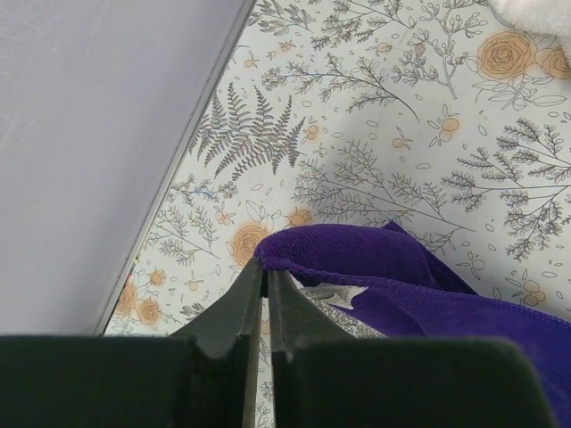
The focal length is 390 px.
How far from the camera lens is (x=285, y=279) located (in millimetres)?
118

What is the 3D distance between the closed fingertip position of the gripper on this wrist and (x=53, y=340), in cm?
11.6

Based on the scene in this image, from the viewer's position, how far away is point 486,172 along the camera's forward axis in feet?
0.985

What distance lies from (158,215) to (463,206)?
0.986 ft

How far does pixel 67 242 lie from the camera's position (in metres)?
0.398

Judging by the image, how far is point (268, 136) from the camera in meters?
0.375

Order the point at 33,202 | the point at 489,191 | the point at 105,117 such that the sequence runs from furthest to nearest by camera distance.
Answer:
1. the point at 105,117
2. the point at 33,202
3. the point at 489,191

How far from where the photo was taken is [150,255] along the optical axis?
0.414 meters

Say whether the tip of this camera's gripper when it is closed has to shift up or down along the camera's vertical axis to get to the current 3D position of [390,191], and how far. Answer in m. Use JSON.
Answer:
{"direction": "up", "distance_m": 0.040}

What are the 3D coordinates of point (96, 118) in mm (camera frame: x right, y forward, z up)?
(-182, 363, 93)

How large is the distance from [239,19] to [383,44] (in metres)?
0.162

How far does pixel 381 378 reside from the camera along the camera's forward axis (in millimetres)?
32

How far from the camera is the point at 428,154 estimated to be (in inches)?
12.52

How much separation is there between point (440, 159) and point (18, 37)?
1.112 feet

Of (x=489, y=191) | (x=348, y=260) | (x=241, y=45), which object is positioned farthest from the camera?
(x=241, y=45)

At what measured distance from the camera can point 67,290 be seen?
1.397 feet

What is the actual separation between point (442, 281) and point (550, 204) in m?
0.094

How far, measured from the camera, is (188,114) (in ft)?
1.402

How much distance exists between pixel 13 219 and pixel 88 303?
165 millimetres

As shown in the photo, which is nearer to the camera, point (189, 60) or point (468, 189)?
point (468, 189)

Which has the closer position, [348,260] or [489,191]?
[348,260]

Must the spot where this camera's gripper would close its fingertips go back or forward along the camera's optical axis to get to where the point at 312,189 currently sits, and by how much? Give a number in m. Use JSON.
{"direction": "forward", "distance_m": 0.203}

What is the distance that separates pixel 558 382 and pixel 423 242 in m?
0.123

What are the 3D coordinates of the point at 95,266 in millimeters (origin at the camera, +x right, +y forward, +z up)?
(-226, 446, -62)

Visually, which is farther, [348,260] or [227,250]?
[227,250]

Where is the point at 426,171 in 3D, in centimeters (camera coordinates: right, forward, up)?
(11.5, 31.7, 3.5)

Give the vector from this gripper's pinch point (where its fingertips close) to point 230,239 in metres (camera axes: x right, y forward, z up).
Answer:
(-0.047, 0.229, -0.004)
